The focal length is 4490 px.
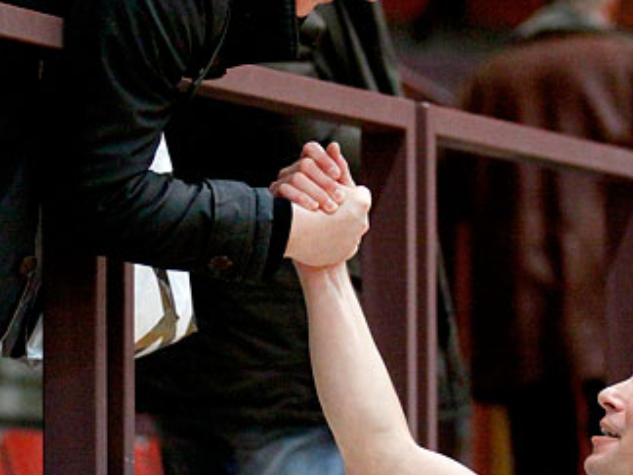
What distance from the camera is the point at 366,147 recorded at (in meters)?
7.23

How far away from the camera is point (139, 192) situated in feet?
17.5

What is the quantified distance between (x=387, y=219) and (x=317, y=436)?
0.41 metres

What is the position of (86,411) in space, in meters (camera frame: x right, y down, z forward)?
(-0.30, 0.23, 5.96)

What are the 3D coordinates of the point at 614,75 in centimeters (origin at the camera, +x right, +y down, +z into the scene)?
(69, -38, 1043)

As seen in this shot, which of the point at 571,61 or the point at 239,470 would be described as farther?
the point at 571,61

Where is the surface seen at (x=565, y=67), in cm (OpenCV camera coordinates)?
(58, -40, 1044)

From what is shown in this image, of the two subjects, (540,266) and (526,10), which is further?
(526,10)

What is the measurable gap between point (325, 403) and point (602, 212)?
470 cm

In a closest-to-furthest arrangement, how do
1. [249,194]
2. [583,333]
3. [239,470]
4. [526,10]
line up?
[249,194]
[239,470]
[583,333]
[526,10]

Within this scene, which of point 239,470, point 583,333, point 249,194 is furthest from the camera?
point 583,333

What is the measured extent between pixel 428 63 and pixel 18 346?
984 cm

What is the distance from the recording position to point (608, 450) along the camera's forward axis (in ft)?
19.5

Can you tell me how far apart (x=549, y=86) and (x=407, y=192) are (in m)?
3.34

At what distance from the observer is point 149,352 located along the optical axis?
6.81 metres

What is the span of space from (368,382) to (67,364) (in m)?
0.42

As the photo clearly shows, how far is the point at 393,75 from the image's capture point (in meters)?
7.69

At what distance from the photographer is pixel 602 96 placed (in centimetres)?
1039

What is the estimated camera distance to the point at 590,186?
35.2ft

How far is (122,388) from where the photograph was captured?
6007mm

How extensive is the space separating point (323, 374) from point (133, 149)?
880mm

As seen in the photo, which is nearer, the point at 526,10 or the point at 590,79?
the point at 590,79

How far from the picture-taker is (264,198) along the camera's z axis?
5609 millimetres
